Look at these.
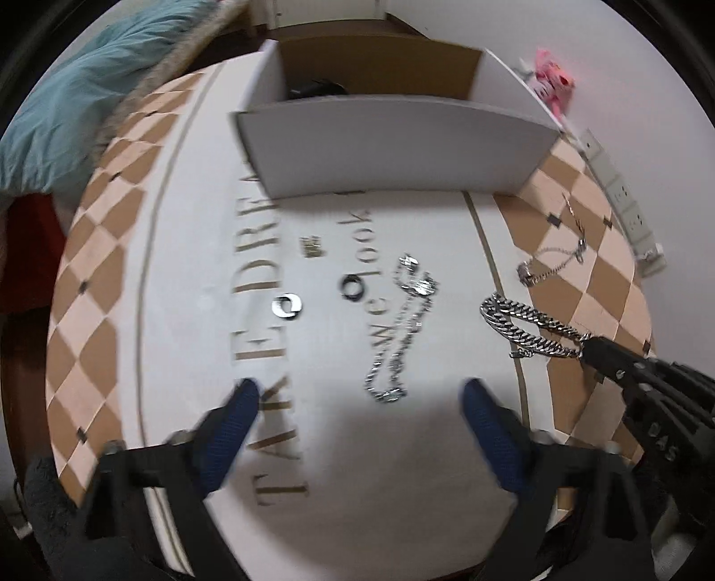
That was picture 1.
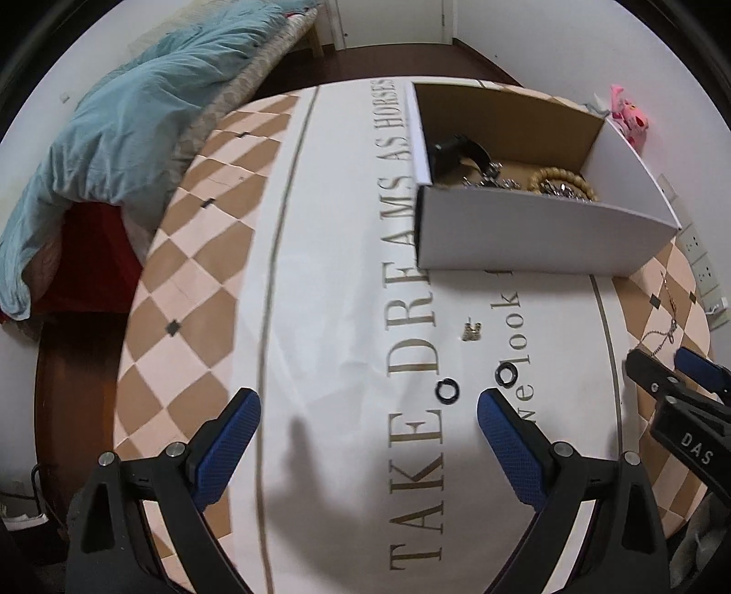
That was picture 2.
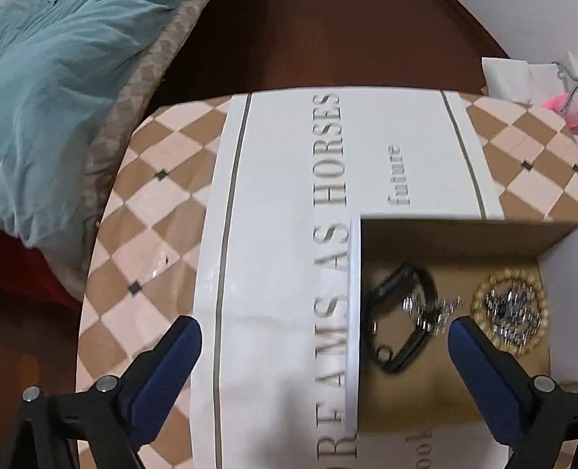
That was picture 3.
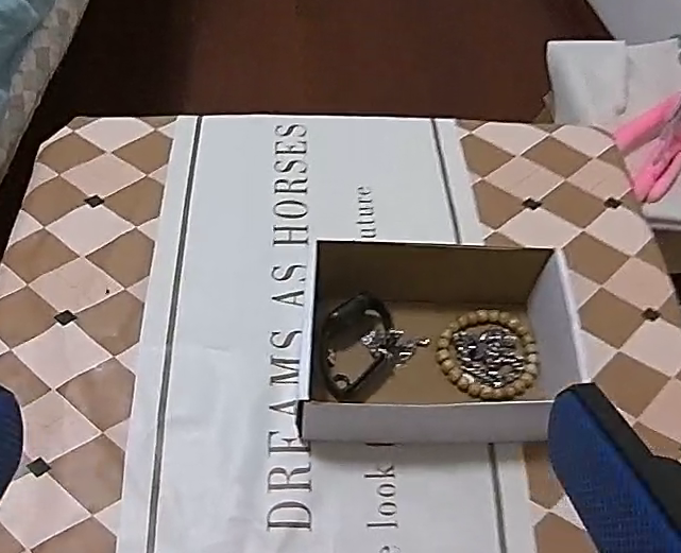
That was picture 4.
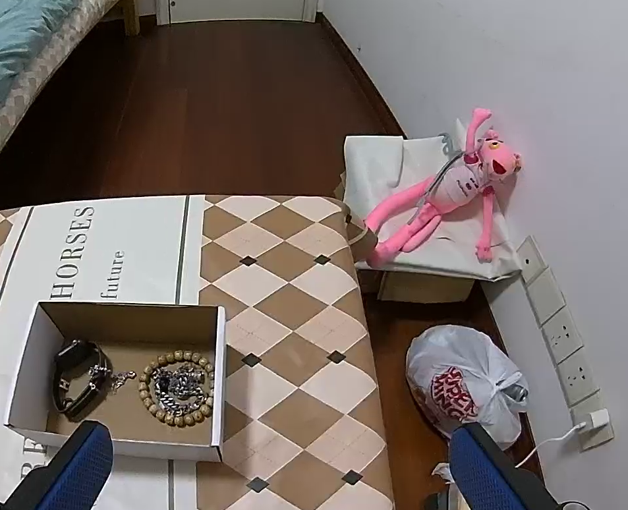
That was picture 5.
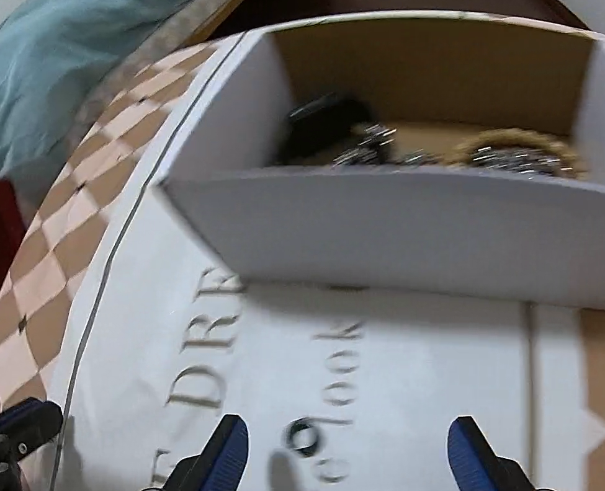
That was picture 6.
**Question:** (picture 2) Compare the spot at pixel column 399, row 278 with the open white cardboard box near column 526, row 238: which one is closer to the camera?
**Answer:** open white cardboard box near column 526, row 238

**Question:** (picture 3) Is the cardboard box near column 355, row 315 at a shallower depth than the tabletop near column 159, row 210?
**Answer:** Yes.

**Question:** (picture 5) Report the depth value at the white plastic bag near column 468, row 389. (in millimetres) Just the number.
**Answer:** 666

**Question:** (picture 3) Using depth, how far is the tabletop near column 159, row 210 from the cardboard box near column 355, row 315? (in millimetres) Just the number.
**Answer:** 216

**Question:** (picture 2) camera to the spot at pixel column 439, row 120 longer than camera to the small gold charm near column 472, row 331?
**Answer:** Yes.

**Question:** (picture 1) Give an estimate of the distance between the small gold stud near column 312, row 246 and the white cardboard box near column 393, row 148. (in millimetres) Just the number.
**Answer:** 71

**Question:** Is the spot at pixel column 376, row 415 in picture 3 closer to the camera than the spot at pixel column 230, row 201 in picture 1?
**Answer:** No.

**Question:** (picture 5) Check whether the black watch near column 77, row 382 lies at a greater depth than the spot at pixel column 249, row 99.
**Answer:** No.

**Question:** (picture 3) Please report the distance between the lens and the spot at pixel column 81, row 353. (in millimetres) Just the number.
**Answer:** 230

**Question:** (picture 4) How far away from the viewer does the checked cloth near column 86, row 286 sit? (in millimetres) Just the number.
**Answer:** 486

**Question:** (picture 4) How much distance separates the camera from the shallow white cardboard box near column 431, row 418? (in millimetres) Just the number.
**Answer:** 393

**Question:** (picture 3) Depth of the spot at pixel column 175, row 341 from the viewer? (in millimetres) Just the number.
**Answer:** 95

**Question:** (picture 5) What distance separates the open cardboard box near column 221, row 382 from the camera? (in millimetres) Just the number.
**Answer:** 290

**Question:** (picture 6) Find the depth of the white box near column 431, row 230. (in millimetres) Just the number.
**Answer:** 116

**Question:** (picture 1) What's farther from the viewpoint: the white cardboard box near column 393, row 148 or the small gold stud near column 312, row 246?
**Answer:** small gold stud

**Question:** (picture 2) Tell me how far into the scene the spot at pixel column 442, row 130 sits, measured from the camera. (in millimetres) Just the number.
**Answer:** 182

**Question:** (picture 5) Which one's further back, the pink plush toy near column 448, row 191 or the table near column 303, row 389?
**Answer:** pink plush toy

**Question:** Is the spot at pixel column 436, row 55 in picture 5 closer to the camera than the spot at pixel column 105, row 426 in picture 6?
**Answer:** No.

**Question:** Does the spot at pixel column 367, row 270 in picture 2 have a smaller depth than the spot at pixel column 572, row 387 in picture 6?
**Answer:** No.

